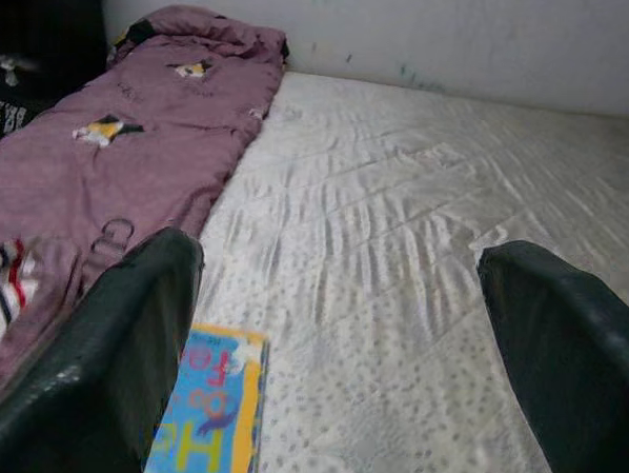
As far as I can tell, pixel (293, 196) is 0.76 meters from the camera.
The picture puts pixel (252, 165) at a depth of 0.83 meters.
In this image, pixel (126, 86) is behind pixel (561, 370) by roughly 0.93 meters.
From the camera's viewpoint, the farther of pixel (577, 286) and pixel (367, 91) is pixel (367, 91).
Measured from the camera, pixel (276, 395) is 0.44 meters away.
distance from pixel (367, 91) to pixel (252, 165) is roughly 0.65 meters
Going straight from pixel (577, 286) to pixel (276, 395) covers 0.40 meters.
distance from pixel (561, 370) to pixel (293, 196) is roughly 0.70 meters
